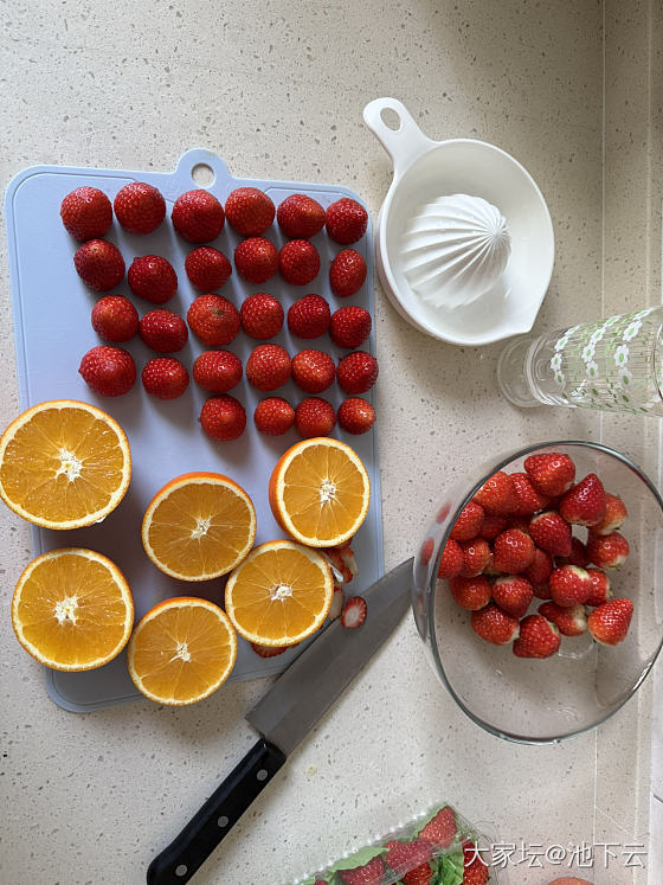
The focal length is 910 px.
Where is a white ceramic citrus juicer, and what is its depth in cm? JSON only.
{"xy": [458, 233], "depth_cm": 57.6}
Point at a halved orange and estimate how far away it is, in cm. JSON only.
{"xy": [72, 609], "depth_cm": 51.5}
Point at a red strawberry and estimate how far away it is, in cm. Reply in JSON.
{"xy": [108, 371], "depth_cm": 52.3}
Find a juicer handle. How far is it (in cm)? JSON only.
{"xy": [399, 136], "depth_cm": 56.8}
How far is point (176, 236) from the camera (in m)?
0.555
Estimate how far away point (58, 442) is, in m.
0.505
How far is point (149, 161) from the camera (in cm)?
55.2
